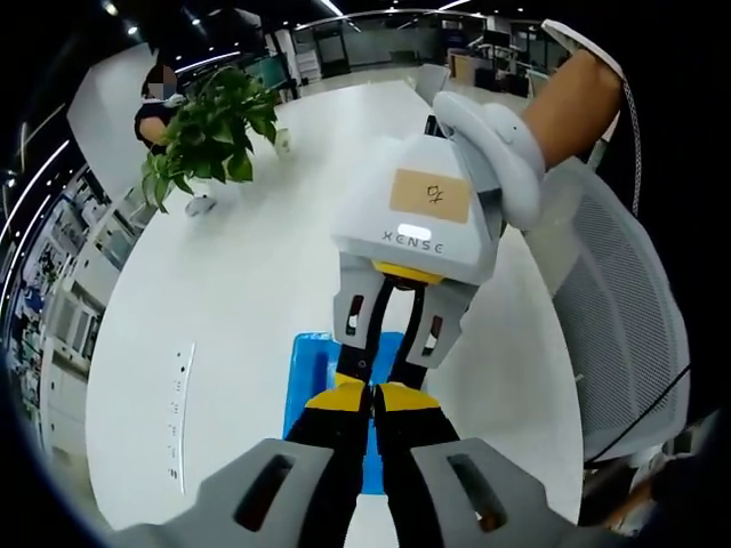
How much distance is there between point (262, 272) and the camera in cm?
38.5

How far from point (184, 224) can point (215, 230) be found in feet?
0.653

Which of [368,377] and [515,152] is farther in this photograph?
[368,377]

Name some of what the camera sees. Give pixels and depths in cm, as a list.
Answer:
- container (305,371): 24.8 cm

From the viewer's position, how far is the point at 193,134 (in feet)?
1.080

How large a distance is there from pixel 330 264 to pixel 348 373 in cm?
24.0

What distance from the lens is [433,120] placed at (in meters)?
0.096

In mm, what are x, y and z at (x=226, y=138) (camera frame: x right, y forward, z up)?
(-264, 332, 250)

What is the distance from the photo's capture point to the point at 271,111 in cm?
40.8

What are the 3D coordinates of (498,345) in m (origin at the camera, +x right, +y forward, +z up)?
(0.158, 0.260, -0.086)

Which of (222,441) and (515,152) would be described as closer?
(515,152)

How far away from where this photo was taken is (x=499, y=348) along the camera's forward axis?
257mm

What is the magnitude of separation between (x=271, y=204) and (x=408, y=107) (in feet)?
2.249

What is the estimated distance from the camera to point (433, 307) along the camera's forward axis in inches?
5.45

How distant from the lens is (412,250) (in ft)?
0.244

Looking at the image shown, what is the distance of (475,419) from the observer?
0.708 ft

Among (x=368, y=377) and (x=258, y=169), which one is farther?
(x=258, y=169)

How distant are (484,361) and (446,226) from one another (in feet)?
0.798
